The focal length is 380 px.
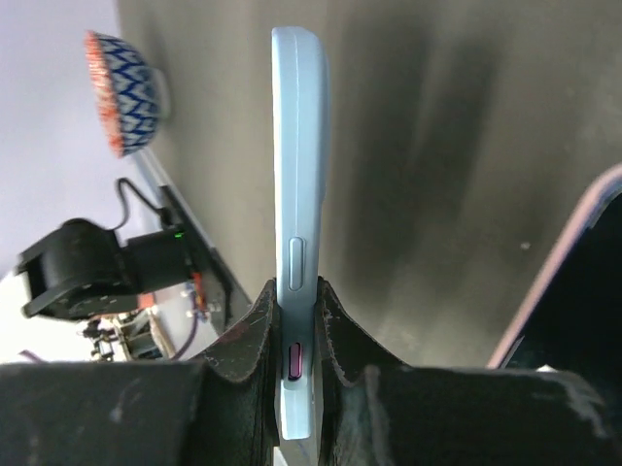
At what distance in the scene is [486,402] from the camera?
0.106ft

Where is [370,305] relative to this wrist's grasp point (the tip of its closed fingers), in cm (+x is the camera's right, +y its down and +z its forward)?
(3.3, 1.3, 3.6)

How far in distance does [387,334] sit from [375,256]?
0.126 feet

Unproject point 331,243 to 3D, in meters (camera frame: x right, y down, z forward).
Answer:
(0.011, 0.004, 0.200)

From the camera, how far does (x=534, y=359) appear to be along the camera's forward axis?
11.0 centimetres

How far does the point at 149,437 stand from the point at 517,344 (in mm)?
115

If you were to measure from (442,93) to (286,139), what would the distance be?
0.065 m

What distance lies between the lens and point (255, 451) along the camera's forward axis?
6.7 centimetres

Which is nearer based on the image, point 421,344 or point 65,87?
point 421,344

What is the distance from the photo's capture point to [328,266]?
20.8cm

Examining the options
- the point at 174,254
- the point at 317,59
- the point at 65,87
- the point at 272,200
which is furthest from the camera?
the point at 65,87

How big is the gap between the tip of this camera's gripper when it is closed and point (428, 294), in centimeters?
5.1

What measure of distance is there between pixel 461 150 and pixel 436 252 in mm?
39

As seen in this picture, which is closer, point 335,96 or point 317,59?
point 317,59

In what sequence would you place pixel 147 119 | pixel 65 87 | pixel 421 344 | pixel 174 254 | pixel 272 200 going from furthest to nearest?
pixel 65 87 > pixel 174 254 > pixel 147 119 > pixel 272 200 > pixel 421 344

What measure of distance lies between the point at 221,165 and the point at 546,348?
257 millimetres

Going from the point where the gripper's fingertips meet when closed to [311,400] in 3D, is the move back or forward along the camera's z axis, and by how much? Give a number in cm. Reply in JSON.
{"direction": "back", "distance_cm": 2.9}

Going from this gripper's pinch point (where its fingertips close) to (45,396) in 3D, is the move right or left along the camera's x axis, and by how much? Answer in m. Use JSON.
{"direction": "left", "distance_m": 0.019}

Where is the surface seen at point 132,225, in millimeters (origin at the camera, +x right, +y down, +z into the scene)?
(-342, -20, 727)

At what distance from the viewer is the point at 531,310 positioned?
108mm

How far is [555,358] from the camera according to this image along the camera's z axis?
0.342 feet

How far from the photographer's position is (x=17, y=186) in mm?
574

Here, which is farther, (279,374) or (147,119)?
(147,119)

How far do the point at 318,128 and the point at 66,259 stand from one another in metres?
0.340

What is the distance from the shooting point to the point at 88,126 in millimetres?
578

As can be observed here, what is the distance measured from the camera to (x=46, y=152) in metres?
0.567

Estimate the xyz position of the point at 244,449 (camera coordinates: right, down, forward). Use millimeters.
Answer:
(-11, 35, 61)
